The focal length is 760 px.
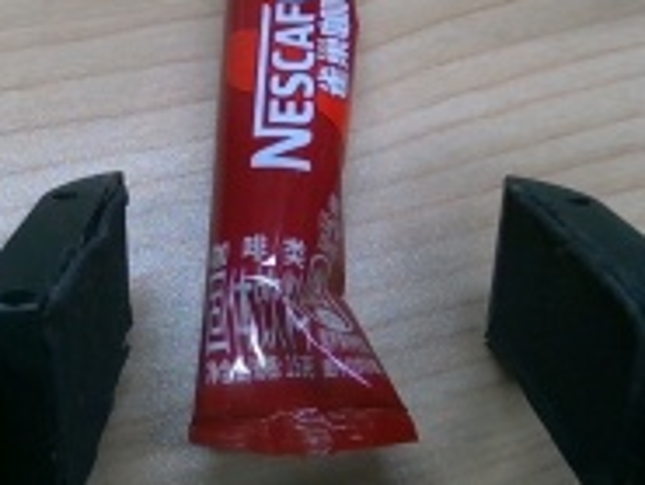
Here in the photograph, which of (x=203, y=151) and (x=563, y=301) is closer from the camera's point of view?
(x=563, y=301)

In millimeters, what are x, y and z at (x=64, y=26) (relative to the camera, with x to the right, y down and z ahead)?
(-46, -39, 128)

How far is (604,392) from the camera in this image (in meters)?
0.072

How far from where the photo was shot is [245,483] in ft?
0.319

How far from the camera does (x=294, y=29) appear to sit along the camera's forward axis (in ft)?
0.373

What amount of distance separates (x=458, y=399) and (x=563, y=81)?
6.1cm

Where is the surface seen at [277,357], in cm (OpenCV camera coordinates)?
(-0.6, 1.4, 9.1)

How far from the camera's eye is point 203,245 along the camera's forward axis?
0.112 meters

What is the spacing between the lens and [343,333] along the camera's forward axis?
0.095 metres

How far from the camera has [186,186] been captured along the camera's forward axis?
0.116m

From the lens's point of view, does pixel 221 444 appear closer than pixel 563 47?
Yes

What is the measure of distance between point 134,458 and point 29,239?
0.122 ft

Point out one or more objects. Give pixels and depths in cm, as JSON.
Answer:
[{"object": "red stick sachet", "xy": [287, 123], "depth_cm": 10.6}]

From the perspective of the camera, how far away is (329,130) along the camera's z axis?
10.8cm

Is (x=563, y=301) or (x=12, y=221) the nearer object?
(x=563, y=301)

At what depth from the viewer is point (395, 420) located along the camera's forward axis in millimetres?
91

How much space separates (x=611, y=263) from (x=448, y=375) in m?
0.038

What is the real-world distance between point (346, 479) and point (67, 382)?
1.73 inches
